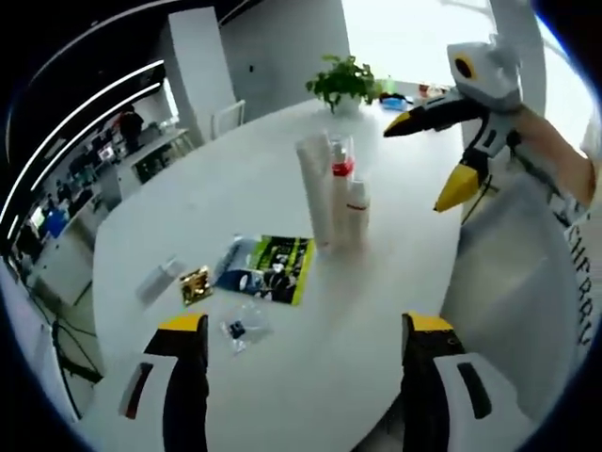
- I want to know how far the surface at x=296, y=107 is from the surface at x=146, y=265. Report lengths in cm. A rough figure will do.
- About 131 cm
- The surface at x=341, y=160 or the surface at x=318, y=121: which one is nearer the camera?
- The surface at x=341, y=160
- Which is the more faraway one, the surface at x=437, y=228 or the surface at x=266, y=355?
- The surface at x=437, y=228
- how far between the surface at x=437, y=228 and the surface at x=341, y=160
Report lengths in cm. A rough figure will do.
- About 22 cm
